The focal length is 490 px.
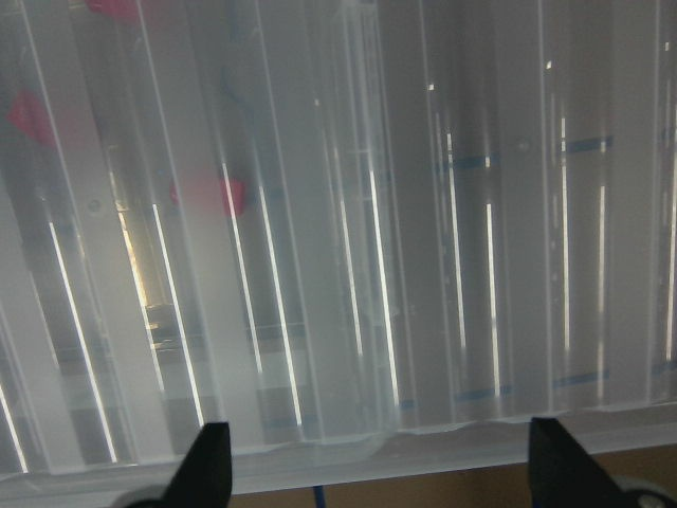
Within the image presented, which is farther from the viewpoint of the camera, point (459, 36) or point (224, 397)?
point (224, 397)

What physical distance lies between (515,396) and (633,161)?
16.0 cm

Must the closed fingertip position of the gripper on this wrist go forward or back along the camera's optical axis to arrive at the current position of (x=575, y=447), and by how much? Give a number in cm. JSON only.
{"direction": "back", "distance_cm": 3.4}

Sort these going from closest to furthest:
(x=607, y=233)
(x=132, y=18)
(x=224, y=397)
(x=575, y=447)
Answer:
(x=575, y=447) < (x=132, y=18) < (x=607, y=233) < (x=224, y=397)

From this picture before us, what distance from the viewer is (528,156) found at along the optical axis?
0.279 meters

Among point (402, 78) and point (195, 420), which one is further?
point (195, 420)

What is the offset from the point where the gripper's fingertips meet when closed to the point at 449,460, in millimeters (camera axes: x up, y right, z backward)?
(-79, 58, -164)

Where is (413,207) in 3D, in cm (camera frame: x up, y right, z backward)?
(2.5, 4.0, -28.7)

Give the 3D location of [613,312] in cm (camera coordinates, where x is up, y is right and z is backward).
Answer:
(-3.9, 16.6, -30.3)

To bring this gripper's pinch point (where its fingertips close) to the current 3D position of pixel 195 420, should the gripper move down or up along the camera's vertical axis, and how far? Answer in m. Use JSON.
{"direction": "down", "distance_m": 0.052}

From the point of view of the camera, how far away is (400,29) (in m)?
0.261

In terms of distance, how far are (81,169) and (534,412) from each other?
317 millimetres

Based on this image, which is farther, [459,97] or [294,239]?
[294,239]

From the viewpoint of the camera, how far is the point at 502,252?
0.293 m

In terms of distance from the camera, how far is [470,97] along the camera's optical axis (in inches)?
10.65

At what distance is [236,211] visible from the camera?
28.7 centimetres

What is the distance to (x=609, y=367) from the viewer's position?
0.312 m

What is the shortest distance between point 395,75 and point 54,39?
0.606 ft

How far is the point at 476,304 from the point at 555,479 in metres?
0.179

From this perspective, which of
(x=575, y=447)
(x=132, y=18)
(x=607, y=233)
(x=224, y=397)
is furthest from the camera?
(x=224, y=397)

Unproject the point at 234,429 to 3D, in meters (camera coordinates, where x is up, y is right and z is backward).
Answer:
(-0.118, -0.073, -0.324)

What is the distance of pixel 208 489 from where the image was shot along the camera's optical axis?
0.398ft

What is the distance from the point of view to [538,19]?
0.849 ft

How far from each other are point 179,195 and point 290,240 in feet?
0.227

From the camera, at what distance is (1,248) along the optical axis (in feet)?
0.958

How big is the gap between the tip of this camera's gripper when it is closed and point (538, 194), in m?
0.186

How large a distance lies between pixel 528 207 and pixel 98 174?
0.250 m
